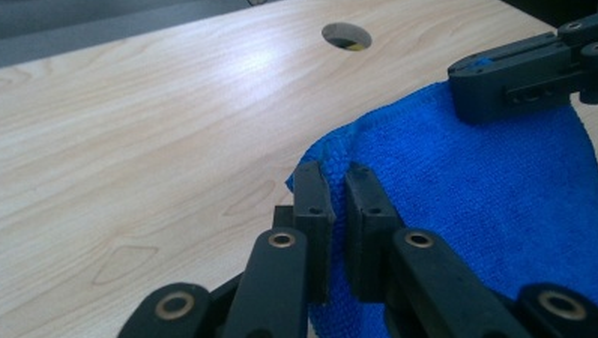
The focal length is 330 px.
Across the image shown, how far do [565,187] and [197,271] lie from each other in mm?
164

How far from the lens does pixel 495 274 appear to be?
0.102 m

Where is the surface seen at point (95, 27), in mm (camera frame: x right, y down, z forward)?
(-774, -538, 1220)

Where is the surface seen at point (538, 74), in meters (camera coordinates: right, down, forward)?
(0.089, -0.035, 0.120)

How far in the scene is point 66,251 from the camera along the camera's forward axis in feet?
0.518

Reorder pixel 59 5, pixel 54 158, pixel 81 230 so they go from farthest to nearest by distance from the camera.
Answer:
pixel 59 5 > pixel 54 158 > pixel 81 230

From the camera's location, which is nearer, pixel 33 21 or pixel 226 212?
pixel 226 212

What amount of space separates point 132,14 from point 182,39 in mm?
1282

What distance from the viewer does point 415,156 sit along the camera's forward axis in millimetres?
117

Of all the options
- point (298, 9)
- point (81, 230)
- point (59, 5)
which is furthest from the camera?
point (59, 5)

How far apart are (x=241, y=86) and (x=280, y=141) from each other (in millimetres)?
63

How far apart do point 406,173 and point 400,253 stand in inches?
2.04

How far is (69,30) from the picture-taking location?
1188 millimetres

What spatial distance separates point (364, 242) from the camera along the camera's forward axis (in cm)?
7.6

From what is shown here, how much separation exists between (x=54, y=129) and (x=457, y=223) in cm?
23.0

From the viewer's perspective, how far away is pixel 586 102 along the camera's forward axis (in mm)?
115

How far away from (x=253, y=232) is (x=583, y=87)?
15.3 centimetres

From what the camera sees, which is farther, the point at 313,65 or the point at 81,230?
the point at 313,65

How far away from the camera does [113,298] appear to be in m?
0.148

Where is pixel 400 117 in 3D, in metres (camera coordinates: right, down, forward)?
(0.039, -0.019, 0.124)

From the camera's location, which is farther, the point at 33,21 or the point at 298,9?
the point at 33,21

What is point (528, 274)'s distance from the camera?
0.350ft

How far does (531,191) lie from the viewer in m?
0.123
